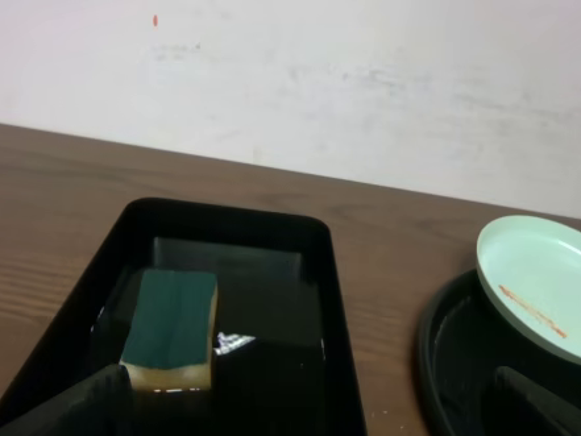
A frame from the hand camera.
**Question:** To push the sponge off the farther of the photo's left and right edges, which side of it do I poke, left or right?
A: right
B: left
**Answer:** B

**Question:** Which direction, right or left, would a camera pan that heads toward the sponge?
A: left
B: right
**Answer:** A

